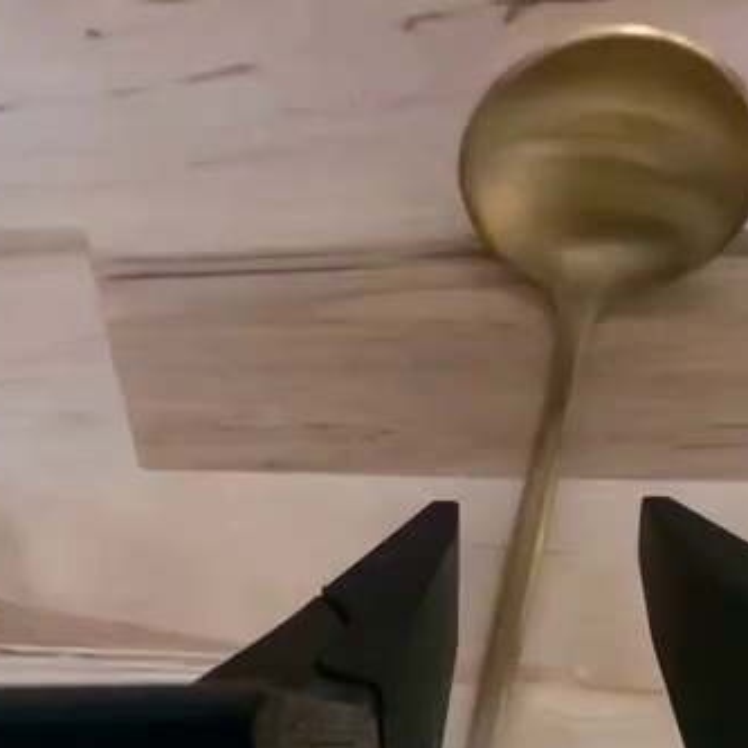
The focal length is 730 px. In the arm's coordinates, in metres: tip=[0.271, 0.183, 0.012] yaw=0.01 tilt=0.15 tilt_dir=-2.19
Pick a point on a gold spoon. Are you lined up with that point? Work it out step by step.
Gold spoon: pixel (614, 147)
Going straight down, the gripper lands at: (556, 456)
Error right in the image: about 0.006 m
Error up in the image: about 0.052 m
Image right, in the arm's axes = (cos(yaw), sin(yaw)) = (cos(0.01), sin(0.01)) = (1.000, 0.010)
Image up, in the arm's axes = (-sin(yaw), cos(yaw)) = (-0.010, 1.000)
Move = error right * image right + error up * image up = 0.006 * (1.000, 0.010) + 0.052 * (-0.010, 1.000) = (0.005, 0.052) m
Target = tip + move = (0.271, 0.183) + (0.005, 0.052) = (0.276, 0.235) m
Distance to move = sqrt(0.005^2 + 0.052^2) = 0.052 m
Lined up (within 0.02 m)? 0.052 >= 0.02, so no
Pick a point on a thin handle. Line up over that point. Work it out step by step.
Thin handle: pixel (533, 540)
Going straight down, the gripper lands at: (556, 456)
Error right in the image: about -0.003 m
Error up in the image: about -0.018 m
Image right, in the arm's axes = (cos(yaw), sin(yaw)) = (cos(0.01), sin(0.01)) = (1.000, 0.010)
Image up, in the arm's axes = (-sin(yaw), cos(yaw)) = (-0.010, 1.000)
Move = error right * image right + error up * image up = -0.003 * (1.000, 0.010) + (-0.018) * (-0.010, 1.000) = (-0.003, -0.018) m
Target = tip + move = (0.271, 0.183) + (-0.003, -0.018) = (0.268, 0.165) m
Distance to move = sqrt((-0.003)^2 + (-0.018)^2) = 0.018 m
Lined up before moving (within 0.02 m)? 0.018 < 0.02, so yes
